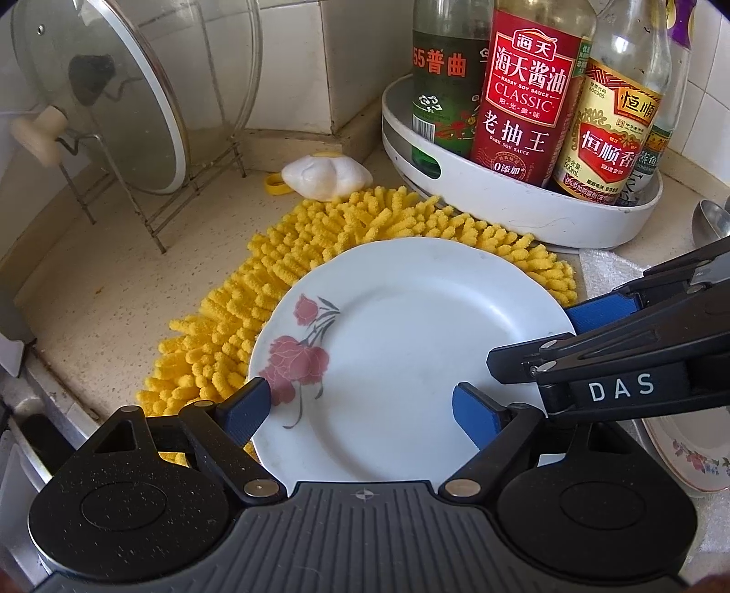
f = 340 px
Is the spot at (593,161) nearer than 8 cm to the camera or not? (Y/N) N.
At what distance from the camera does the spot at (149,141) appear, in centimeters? Approximately 18.8 cm.
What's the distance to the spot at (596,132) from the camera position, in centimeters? Approximately 15.9 cm.
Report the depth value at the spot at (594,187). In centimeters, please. Approximately 18.7 cm.
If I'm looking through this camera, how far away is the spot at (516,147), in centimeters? Approximately 18.2 cm.
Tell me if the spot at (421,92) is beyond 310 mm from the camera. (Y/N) N.
